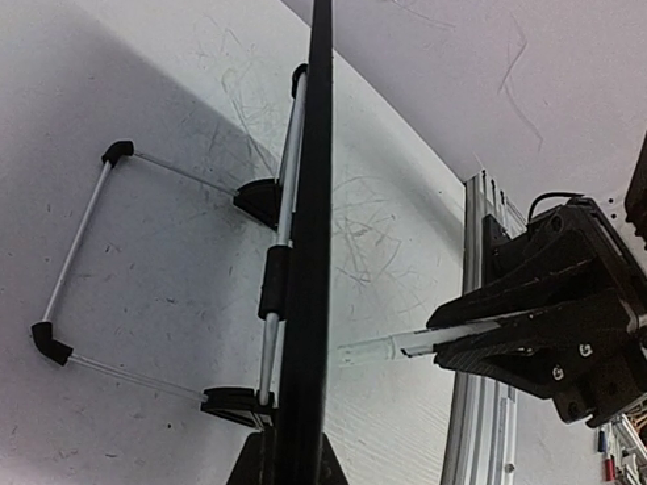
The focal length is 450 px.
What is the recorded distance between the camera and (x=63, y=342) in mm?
205

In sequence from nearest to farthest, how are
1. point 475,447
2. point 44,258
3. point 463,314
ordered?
point 463,314, point 44,258, point 475,447

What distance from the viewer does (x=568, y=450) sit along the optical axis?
1.773ft

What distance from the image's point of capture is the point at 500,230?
2.107 ft

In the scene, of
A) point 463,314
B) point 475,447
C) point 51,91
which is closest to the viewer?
point 463,314

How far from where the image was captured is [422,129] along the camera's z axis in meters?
0.68

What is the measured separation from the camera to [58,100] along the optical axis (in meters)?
0.26

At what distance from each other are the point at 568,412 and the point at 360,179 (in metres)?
0.35

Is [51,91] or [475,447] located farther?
[475,447]

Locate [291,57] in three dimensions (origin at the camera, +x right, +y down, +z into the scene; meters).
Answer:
(-0.037, -0.225, 0.512)

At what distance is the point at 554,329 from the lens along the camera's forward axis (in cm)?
15.6

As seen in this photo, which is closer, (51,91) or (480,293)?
(480,293)

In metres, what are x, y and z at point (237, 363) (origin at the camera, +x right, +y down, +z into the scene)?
(-0.054, 0.078, 0.276)

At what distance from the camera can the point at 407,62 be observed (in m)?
0.62

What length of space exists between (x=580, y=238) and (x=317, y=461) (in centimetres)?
15.9

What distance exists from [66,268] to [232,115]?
0.22 m

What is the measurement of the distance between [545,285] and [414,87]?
1.764 feet

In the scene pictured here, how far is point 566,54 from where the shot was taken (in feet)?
1.82

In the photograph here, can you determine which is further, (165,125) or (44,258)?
(165,125)

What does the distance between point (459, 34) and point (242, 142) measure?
0.40 meters

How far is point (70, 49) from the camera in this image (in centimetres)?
28.7

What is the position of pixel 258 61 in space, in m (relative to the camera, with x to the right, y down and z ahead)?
(-0.070, -0.198, 0.458)

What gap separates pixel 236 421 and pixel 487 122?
586mm
